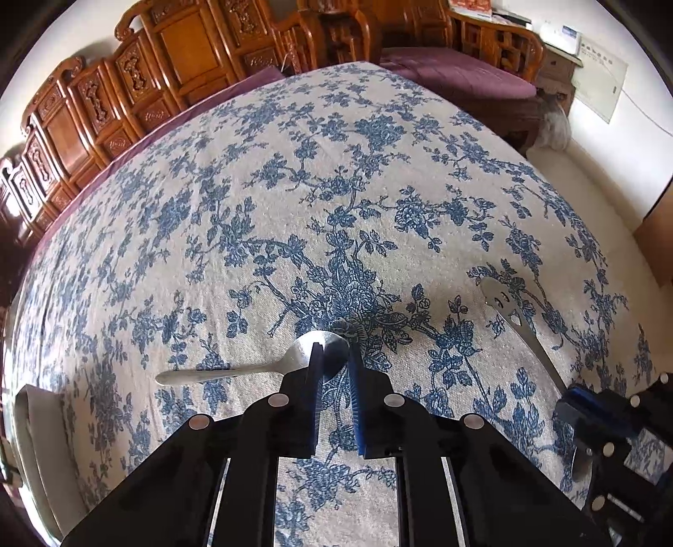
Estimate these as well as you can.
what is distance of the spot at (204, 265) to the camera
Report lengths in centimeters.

It's roughly 18.2 centimeters from the lens.

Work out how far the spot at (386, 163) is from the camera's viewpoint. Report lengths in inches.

Looks like 7.9 inches.

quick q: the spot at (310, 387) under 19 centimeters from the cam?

Yes.

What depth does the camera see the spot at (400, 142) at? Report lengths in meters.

0.213 meters.

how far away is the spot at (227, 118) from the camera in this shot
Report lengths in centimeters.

Roughly 30.9 centimeters.

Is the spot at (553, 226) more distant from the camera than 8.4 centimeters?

Yes.

